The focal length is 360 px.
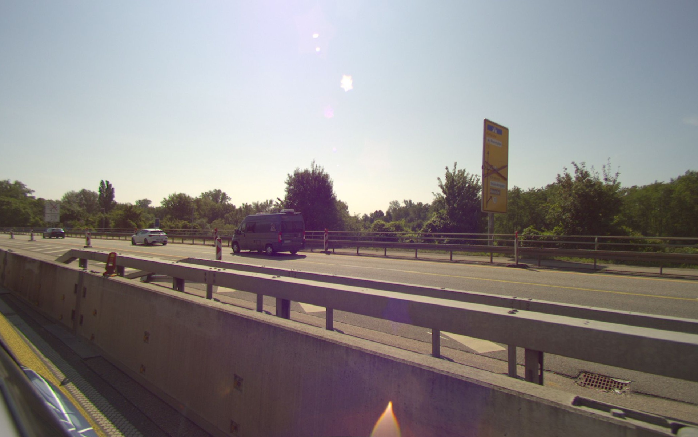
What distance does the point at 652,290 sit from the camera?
992 centimetres

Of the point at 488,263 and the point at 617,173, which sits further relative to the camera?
the point at 617,173

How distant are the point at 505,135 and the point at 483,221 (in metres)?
5.98

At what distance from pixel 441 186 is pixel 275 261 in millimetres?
14325

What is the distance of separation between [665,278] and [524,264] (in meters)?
5.00

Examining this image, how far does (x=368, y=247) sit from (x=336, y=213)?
9.69m

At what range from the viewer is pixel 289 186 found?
31.3m

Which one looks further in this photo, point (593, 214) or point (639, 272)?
point (593, 214)

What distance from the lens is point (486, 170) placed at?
20294mm

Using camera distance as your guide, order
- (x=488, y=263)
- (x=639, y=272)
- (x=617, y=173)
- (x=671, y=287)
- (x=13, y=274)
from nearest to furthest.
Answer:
(x=13, y=274), (x=671, y=287), (x=639, y=272), (x=488, y=263), (x=617, y=173)

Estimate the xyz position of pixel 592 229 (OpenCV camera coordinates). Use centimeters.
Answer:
(1290, 63, 1877)

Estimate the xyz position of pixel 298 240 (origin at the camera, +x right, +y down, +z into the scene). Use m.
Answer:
(-2.51, 1.26, 20.11)

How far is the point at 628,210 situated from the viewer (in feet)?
59.1

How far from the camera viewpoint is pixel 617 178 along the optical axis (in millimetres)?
18352

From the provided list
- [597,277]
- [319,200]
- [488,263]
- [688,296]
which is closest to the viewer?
[688,296]

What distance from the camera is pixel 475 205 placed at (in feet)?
81.5

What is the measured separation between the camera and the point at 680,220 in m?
71.1

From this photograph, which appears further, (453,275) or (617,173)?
(617,173)

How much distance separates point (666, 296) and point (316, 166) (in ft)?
85.4

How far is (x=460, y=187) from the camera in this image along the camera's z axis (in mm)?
25186

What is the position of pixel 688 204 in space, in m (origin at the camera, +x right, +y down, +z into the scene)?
(65.19, -2.33, 68.64)

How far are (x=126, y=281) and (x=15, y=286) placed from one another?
4.10 metres

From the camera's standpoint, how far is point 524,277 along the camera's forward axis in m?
12.6
